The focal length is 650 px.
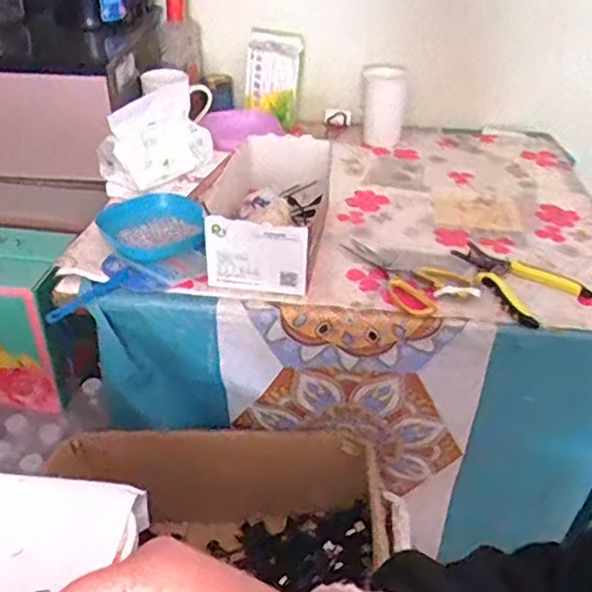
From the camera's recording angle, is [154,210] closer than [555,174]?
Yes

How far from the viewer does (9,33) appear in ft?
3.48

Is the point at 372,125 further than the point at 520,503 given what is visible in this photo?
Yes

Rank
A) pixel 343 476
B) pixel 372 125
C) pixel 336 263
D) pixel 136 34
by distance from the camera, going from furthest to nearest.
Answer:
pixel 372 125, pixel 136 34, pixel 343 476, pixel 336 263

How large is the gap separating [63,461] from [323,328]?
0.44 metres

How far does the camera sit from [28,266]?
941mm

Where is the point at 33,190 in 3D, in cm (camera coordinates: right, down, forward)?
(-40.8, -16.3, 99.4)

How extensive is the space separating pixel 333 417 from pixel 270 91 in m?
0.59

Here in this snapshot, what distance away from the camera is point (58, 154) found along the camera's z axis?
94.1 cm

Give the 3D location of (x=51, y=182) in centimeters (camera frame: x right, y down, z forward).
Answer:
(-37.2, -17.3, 97.7)

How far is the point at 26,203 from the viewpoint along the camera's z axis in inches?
39.74

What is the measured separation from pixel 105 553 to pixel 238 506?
455mm

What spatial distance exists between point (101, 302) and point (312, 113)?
1.959ft

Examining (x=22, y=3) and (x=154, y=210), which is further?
(x=22, y=3)

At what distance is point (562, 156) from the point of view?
1.14 metres

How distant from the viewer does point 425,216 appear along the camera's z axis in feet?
3.00

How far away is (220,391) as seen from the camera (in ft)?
2.76

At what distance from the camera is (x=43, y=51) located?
1056 millimetres

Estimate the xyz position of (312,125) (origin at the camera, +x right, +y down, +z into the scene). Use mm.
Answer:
(31, -317, 1201)

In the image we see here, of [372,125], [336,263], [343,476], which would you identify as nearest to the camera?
[336,263]

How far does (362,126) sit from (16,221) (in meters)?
0.60

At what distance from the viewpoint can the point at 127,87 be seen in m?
1.03

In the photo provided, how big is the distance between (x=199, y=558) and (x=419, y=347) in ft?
1.74
